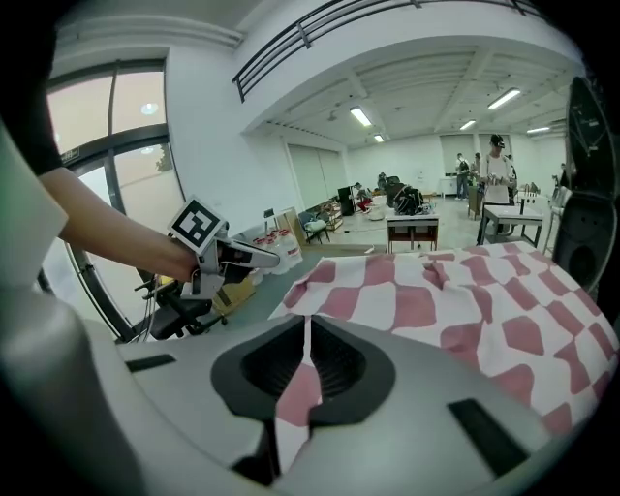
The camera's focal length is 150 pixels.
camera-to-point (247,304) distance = 1.57 metres.
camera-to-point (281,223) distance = 2.91 metres.
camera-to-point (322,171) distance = 4.67 metres.
